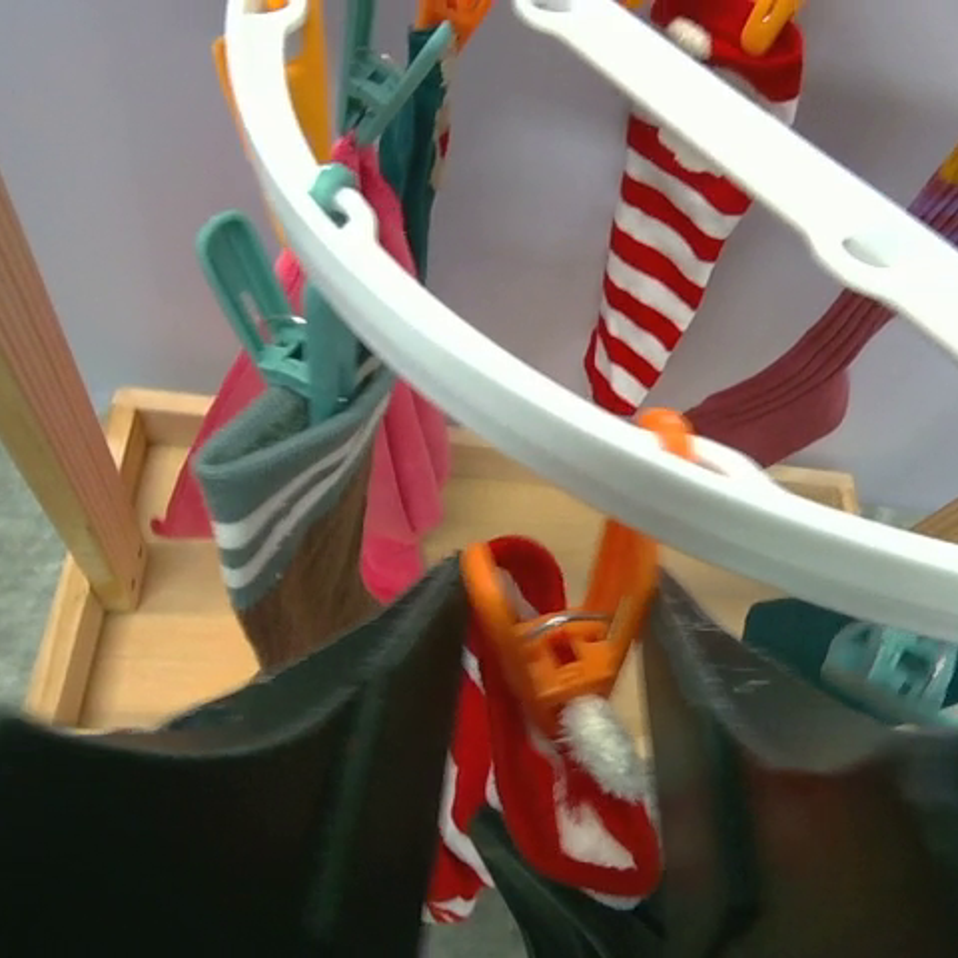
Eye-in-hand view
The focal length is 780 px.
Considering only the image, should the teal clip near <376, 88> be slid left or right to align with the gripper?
right
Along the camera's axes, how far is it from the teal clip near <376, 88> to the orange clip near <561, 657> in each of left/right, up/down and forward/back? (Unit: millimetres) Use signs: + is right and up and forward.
[+63, -158, -109]
